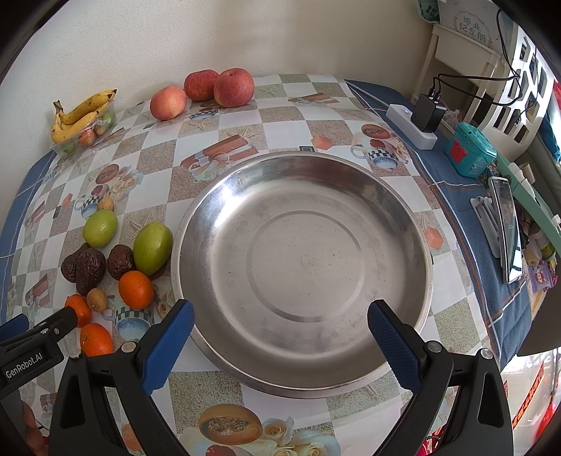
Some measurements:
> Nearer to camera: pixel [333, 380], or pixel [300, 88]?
pixel [333, 380]
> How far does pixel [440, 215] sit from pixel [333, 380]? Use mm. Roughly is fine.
239
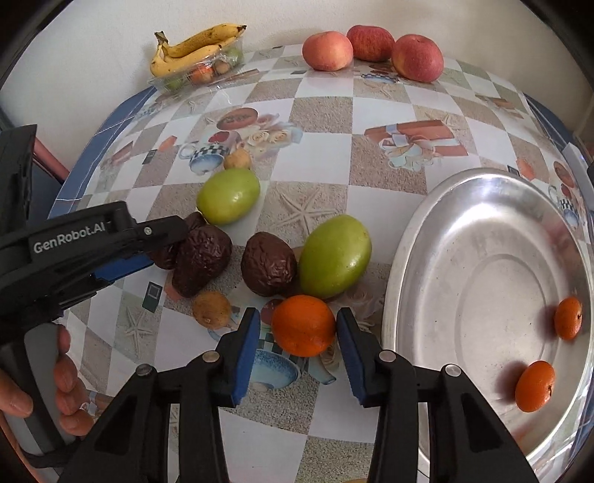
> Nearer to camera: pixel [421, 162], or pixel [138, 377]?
pixel [138, 377]
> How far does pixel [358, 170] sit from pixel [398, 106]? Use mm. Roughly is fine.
106
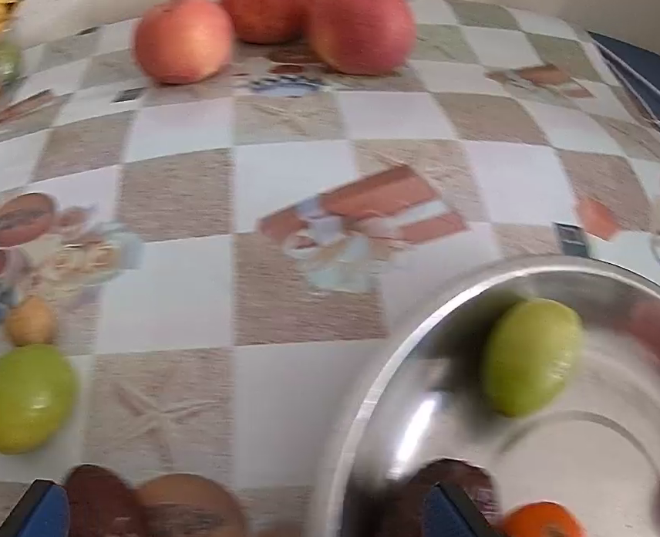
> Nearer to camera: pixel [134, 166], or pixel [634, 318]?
pixel [634, 318]
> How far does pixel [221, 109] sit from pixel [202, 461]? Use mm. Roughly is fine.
213
